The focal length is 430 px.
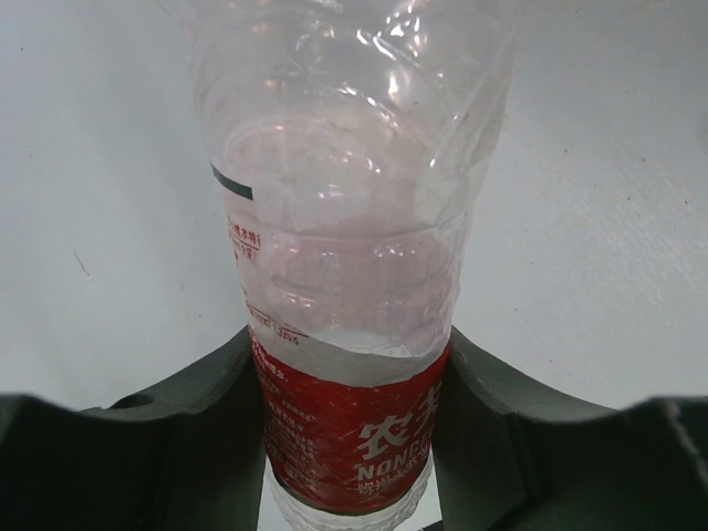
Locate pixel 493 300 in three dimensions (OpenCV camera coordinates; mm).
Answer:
(87, 20, 277)

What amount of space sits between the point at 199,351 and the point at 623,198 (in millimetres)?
314

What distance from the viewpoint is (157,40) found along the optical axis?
13.28 inches

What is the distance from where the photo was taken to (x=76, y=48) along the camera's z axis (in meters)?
0.360

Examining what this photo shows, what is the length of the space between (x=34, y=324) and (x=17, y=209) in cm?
10.5

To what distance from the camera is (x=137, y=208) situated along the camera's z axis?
0.350 m

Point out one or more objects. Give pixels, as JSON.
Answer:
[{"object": "red label", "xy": [354, 430]}, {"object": "clear bottle", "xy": [342, 220]}]

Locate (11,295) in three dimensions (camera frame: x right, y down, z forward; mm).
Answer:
(-319, 25, 394)

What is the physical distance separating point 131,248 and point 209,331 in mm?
98

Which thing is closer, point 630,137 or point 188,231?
point 630,137

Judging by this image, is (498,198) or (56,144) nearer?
(498,198)

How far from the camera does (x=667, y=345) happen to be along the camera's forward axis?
252mm

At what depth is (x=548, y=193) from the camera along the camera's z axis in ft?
0.869

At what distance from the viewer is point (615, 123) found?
0.828 feet

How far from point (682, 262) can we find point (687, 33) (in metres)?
0.128

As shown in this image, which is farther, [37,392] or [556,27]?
[37,392]

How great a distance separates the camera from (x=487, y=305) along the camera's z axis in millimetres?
279

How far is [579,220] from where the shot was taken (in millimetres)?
261
